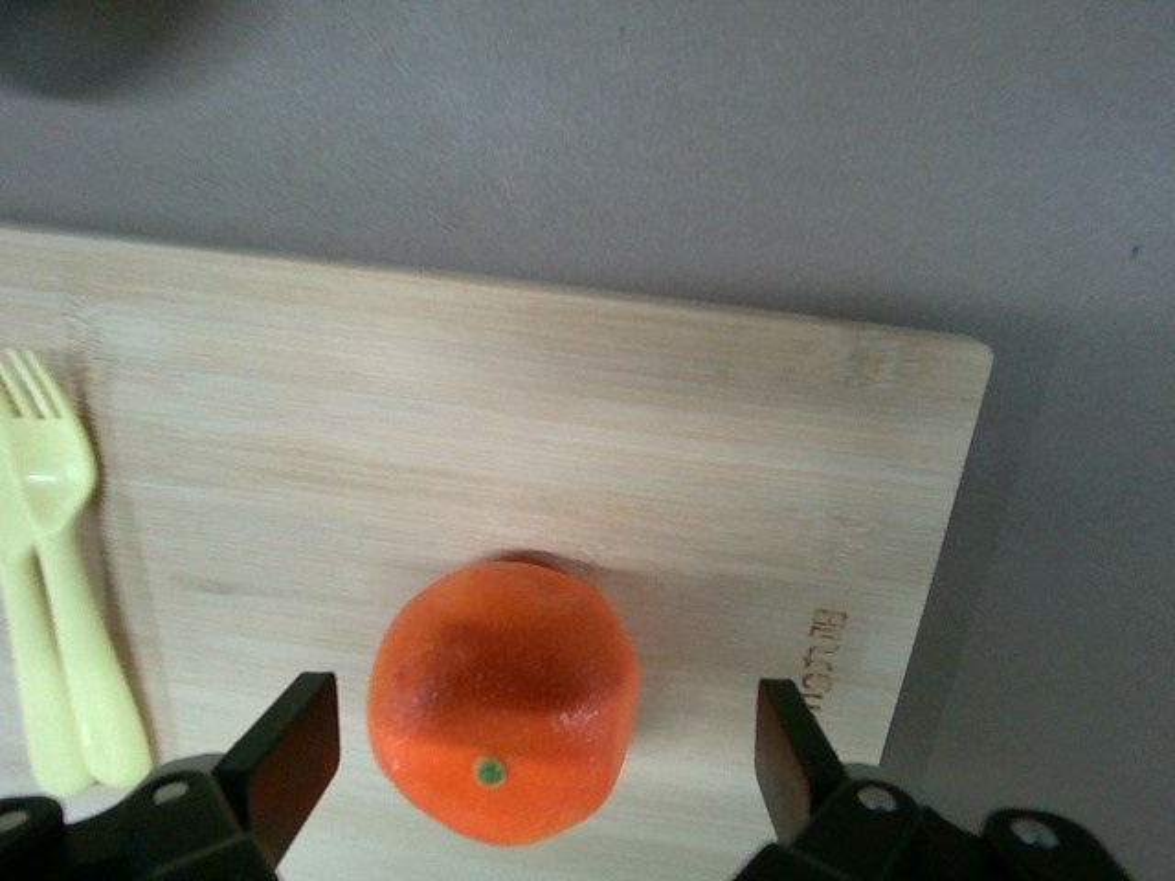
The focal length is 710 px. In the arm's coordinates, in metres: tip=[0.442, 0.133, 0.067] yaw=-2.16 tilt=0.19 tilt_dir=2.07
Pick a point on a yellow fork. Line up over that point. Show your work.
Yellow fork: at (55, 588)
Where the gripper would land: (554, 692)
Gap right in the image ~ -0.167 m
Gap up in the image ~ 0.004 m
Image right, in the arm's axes = (cos(yaw), sin(yaw)) = (cos(-2.16), sin(-2.16)) = (-0.556, -0.831)
Image up, in the arm's axes = (-sin(yaw), cos(yaw)) = (0.831, -0.556)
Move = gap right * image right + gap up * image up = -0.167 * (-0.556, -0.831) + 0.004 * (0.831, -0.556) = (0.096, 0.137) m
Target = tip + move = (0.442, 0.133) + (0.096, 0.137) = (0.538, 0.270) m
Length of the move = sqrt(0.096**2 + 0.137**2) = 0.167 m
Lined up before moving (within 0.02 m)? 0.167 >= 0.02, so no
